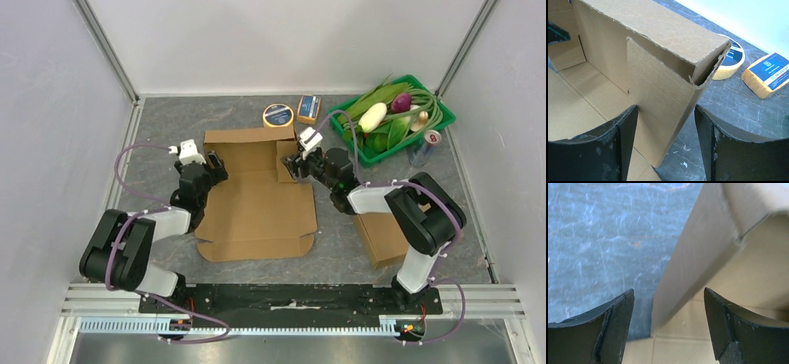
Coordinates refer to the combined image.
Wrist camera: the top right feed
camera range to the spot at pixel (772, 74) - 295 millimetres.
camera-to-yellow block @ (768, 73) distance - 296 millimetres.
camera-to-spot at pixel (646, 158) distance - 223 millimetres.
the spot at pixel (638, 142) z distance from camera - 212 millimetres.
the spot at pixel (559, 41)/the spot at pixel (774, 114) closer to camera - The spot at pixel (559, 41).
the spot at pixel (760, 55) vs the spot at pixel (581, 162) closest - The spot at pixel (581, 162).
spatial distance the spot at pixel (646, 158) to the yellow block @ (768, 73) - 284 millimetres.
